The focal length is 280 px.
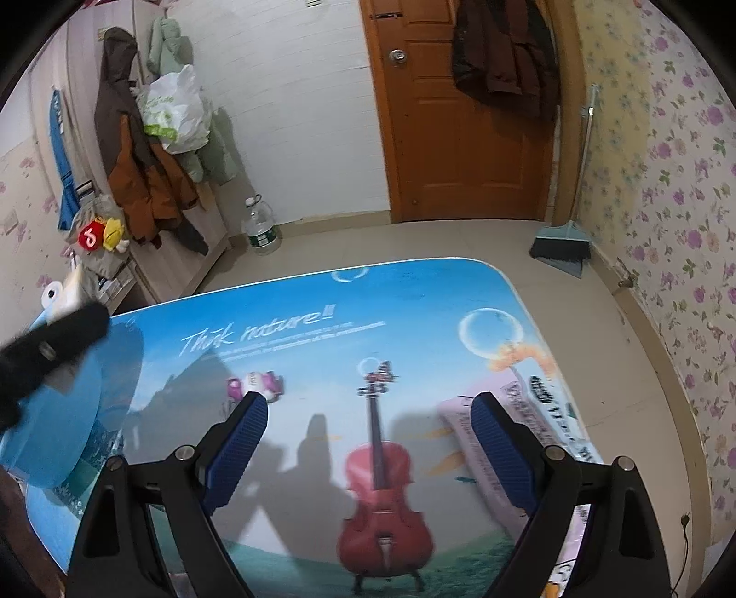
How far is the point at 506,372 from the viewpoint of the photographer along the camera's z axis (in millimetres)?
157

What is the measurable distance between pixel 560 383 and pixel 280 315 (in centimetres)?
22.6

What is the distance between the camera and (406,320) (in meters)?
0.214

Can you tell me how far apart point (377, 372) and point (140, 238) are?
1.096m

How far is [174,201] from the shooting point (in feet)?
2.745

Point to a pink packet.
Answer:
[478,454]

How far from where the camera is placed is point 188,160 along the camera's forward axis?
0.865 metres

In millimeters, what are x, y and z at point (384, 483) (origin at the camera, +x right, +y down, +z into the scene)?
(8, 88, 128)

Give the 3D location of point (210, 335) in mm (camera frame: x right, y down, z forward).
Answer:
(-149, 19, 234)

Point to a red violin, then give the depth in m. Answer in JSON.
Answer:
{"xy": [377, 497], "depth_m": 0.123}

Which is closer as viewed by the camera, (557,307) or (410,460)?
(410,460)

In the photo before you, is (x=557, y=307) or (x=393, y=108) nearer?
(x=557, y=307)

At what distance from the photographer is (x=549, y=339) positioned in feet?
2.690

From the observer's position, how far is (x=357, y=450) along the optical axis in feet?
0.476

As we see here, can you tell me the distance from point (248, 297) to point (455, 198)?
1.373 metres

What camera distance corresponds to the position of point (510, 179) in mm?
1233

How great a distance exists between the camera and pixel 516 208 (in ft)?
4.431

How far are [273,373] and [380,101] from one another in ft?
4.351

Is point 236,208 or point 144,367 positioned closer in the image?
point 144,367
